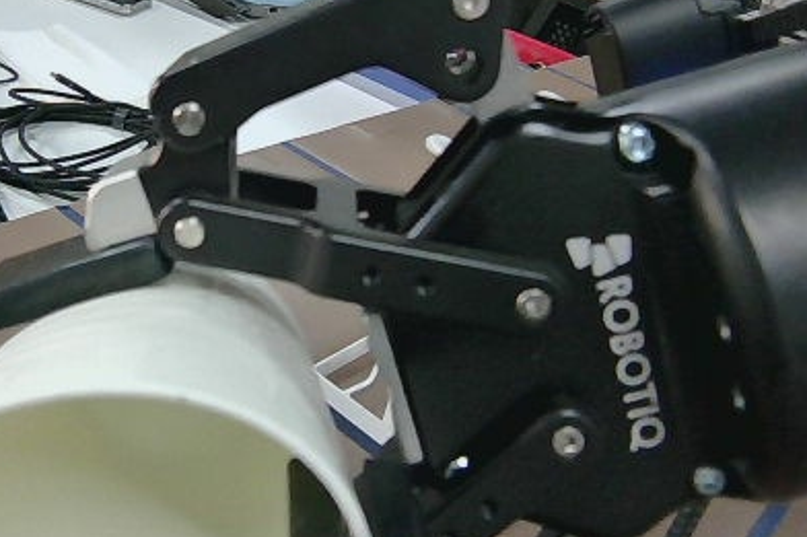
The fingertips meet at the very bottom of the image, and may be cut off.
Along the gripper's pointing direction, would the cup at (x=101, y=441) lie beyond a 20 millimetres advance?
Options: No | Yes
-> Yes
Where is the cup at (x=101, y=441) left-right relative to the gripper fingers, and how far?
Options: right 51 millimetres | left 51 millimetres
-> left 51 millimetres
